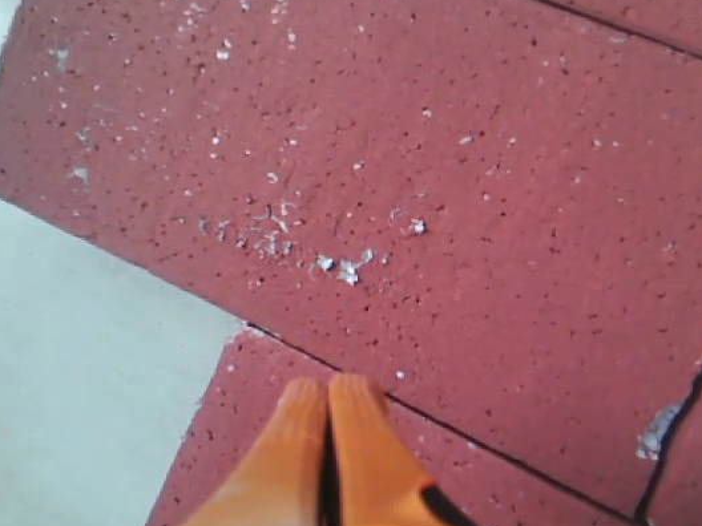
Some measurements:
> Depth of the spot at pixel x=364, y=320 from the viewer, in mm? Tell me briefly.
195 mm from the camera.
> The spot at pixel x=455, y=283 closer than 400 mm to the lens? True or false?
True
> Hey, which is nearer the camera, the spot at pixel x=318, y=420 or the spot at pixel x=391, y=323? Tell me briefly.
It's the spot at pixel x=318, y=420.
